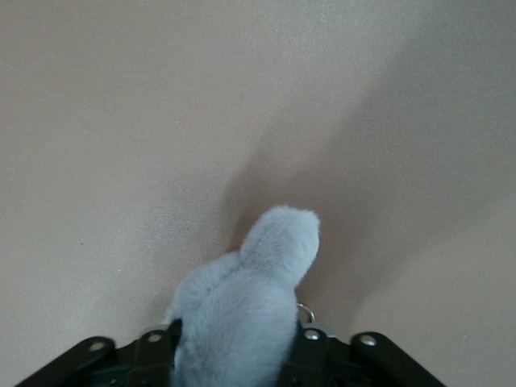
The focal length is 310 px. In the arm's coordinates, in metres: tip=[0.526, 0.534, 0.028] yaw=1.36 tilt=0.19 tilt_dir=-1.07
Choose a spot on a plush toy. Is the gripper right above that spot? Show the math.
Plush toy: at (235, 305)
Spot straight below the gripper: (247, 283)
Error right in the image ~ 0.007 m (measured parallel to the ground, though from here the point appears left of the landing spot)
Error up in the image ~ 0.027 m (measured parallel to the ground, though from here the point appears below the landing spot)
Image right, in the arm's axes = (cos(yaw), sin(yaw)) = (cos(1.36), sin(1.36)) = (0.209, 0.978)
Image up, in the arm's axes = (-sin(yaw), cos(yaw)) = (-0.978, 0.209)
Move = error right * image right + error up * image up = 0.007 * (0.209, 0.978) + 0.027 * (-0.978, 0.209) = (-0.025, 0.012) m
Goal = tip + move = (0.526, 0.534) + (-0.025, 0.012) = (0.501, 0.546) m
Length of the move = sqrt((-0.025)**2 + 0.012**2) = 0.028 m
Lined up (within 0.02 m)? 0.028 >= 0.02, so no
